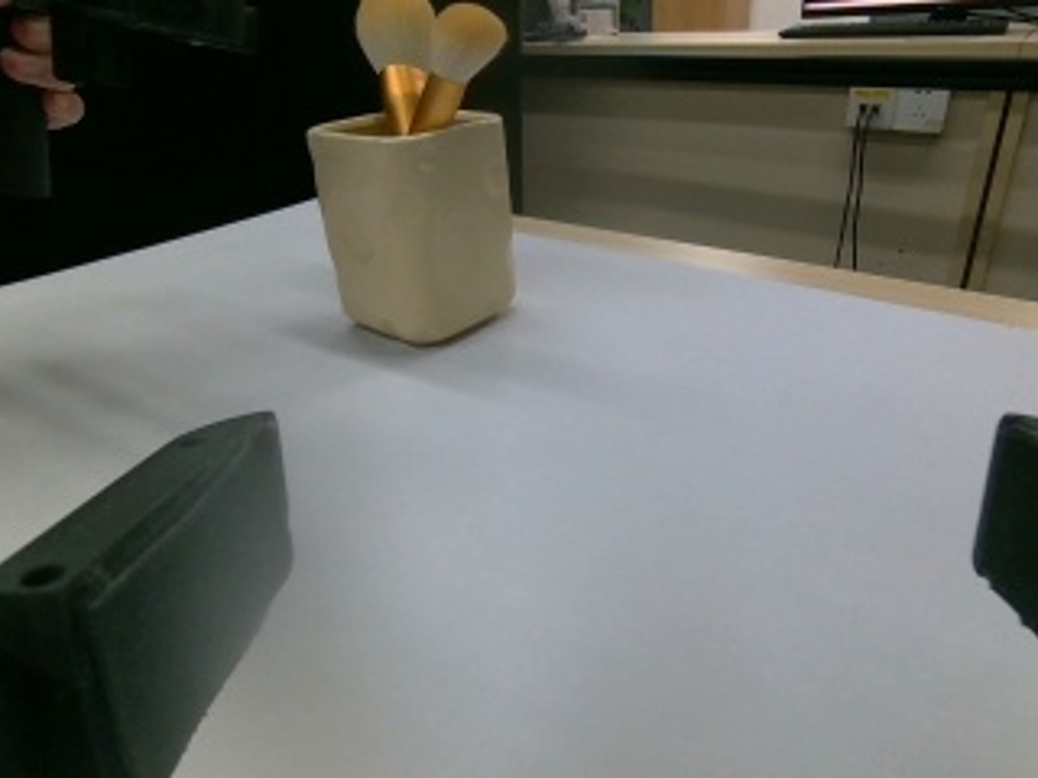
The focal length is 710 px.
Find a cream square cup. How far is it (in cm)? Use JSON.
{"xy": [413, 186], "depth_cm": 33.3}
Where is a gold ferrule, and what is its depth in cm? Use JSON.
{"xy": [439, 98], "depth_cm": 38.2}
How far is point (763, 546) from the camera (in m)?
0.231
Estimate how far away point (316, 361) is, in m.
0.368
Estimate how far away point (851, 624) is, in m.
0.201
